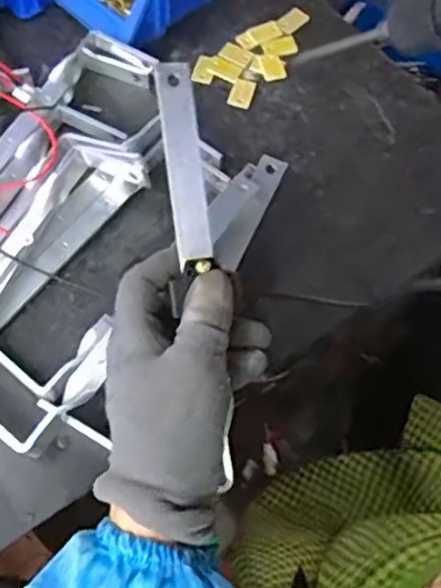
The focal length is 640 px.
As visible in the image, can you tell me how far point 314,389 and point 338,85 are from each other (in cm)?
58.1

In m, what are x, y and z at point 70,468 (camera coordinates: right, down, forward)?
(-0.102, 0.117, 0.429)

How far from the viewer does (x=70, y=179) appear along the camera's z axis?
0.506 m

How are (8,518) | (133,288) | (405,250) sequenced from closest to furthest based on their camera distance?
1. (133,288)
2. (8,518)
3. (405,250)

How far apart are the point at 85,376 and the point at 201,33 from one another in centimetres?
35.9

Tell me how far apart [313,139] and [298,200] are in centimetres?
6.2

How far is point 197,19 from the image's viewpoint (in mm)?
596

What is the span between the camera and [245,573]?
610 mm

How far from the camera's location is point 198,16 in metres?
0.596

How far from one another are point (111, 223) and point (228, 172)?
4.26 inches

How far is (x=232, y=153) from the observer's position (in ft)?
1.764

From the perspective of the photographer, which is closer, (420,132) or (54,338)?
(54,338)

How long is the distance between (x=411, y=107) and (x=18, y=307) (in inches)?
14.73

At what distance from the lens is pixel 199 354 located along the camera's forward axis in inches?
12.36

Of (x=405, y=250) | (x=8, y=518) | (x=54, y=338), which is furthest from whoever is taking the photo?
(x=405, y=250)

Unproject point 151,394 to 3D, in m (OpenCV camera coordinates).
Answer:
(-0.034, 0.048, 0.310)

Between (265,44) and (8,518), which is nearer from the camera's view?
(8,518)

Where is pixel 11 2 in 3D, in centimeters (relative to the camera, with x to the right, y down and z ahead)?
(-19.8, -27.8, 57.1)

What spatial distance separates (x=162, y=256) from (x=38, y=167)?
0.662ft

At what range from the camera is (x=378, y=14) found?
1.326 m

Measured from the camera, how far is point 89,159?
0.497m

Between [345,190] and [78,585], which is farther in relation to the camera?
[345,190]

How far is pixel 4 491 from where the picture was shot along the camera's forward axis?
0.421 m
